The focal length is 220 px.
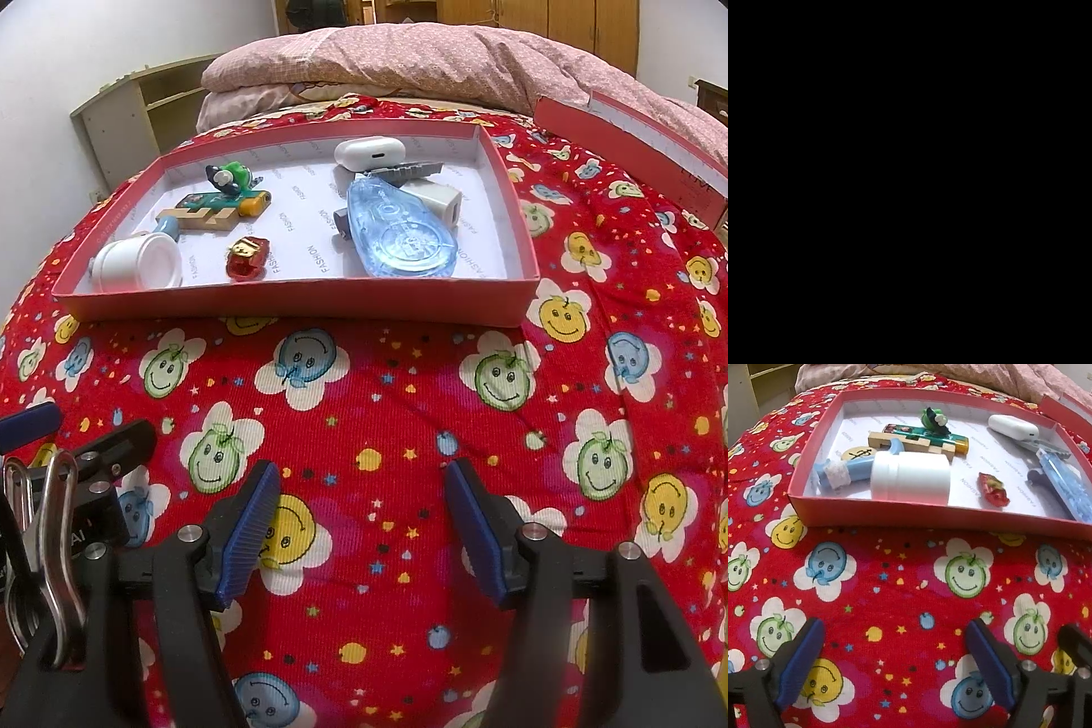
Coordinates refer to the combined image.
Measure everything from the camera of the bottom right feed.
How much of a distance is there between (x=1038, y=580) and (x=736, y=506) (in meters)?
0.25

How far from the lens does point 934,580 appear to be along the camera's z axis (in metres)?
0.12

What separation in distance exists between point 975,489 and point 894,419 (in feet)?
0.41

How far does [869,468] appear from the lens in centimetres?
14.3

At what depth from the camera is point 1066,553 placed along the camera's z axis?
0.14 m

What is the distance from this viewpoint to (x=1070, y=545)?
147 mm

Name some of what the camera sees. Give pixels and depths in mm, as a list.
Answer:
- red box (937, 520): 126 mm
- bed (902, 576): 125 mm

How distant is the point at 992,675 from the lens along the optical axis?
7.5 cm

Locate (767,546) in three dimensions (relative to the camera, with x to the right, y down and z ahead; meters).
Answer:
(-0.101, -0.001, 0.128)

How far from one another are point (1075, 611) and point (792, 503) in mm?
208

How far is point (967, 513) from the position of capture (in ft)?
0.38

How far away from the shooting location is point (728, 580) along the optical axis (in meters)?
0.11

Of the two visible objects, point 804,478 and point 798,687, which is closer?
point 798,687

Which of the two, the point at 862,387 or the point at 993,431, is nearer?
the point at 993,431

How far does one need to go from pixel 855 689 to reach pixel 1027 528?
0.475 feet

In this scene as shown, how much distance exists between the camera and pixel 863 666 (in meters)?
0.10

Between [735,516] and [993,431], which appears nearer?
[735,516]

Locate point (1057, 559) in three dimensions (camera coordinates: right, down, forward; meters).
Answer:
(0.116, 0.007, 0.140)
